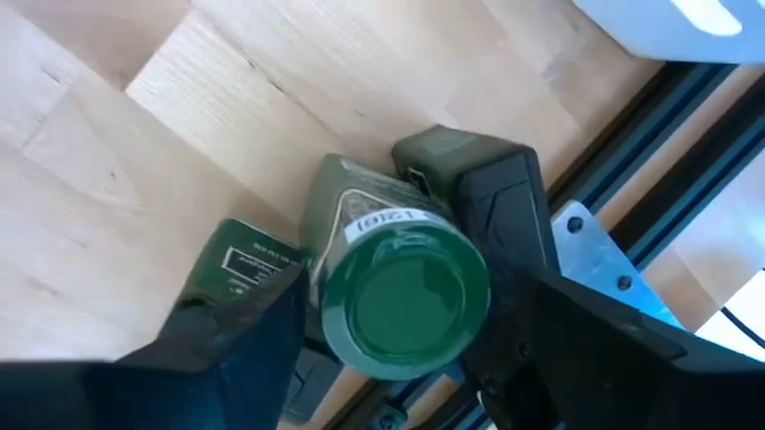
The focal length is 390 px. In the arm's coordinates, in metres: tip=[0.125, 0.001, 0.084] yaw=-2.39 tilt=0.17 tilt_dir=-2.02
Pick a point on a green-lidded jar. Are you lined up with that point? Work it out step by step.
Green-lidded jar: pixel (407, 298)
Going straight down, the gripper lands at: (418, 277)
Error right in the picture ≈ -0.006 m
Error up in the picture ≈ 0.002 m
Picture right, in the arm's axes = (cos(yaw), sin(yaw)) = (cos(-2.39), sin(-2.39)) = (-0.731, -0.683)
Picture up, in the arm's axes = (-sin(yaw), cos(yaw)) = (0.683, -0.731)
Move = error right × picture right + error up × picture up = -0.006 × (-0.731, -0.683) + 0.002 × (0.683, -0.731) = (0.006, 0.003) m
Target = tip + move = (0.125, 0.001) + (0.006, 0.003) = (0.131, 0.004) m
Distance to move = √(0.006² + 0.003²) = 0.007 m
Lined up (within 0.02 m)? 0.007 < 0.02, so yes
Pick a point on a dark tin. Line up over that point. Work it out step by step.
Dark tin: pixel (245, 263)
Going straight down, the gripper lands at: (418, 277)
Error right in the picture ≈ -0.057 m
Error up in the picture ≈ -0.018 m (as if seen from straight overhead; perspective puts the point's pixel above the landing spot)
Picture right, in the arm's axes = (cos(yaw), sin(yaw)) = (cos(-2.39), sin(-2.39)) = (-0.731, -0.683)
Picture up, in the arm's axes = (-sin(yaw), cos(yaw)) = (0.683, -0.731)
Move = error right × picture right + error up × picture up = -0.057 × (-0.731, -0.683) + (-0.018) × (0.683, -0.731) = (0.029, 0.052) m
Target = tip + move = (0.125, 0.001) + (0.029, 0.052) = (0.154, 0.053) m
Distance to move = √(0.029² + 0.052²) = 0.060 m
Lined up to begin with (within 0.02 m)? 0.060 ≥ 0.02, so no
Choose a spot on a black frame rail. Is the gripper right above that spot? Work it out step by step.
Black frame rail: pixel (652, 209)
Going straight down, the gripper lands at: (418, 277)
Error right in the picture ≈ 0.162 m
Error up in the picture ≈ -0.014 m (as if seen from straight overhead; perspective puts the point's pixel above the landing spot)
Picture right, in the arm's axes = (cos(yaw), sin(yaw)) = (cos(-2.39), sin(-2.39)) = (-0.731, -0.683)
Picture up, in the arm's axes = (-sin(yaw), cos(yaw)) = (0.683, -0.731)
Move = error right × picture right + error up × picture up = 0.162 × (-0.731, -0.683) + (-0.014) × (0.683, -0.731) = (-0.128, -0.100) m
Target = tip + move = (0.125, 0.001) + (-0.128, -0.100) = (-0.003, -0.099) m
Distance to move = √((-0.128)² + (-0.100)²) = 0.162 m
Lined up (within 0.02 m)? 0.162 ≥ 0.02, so no
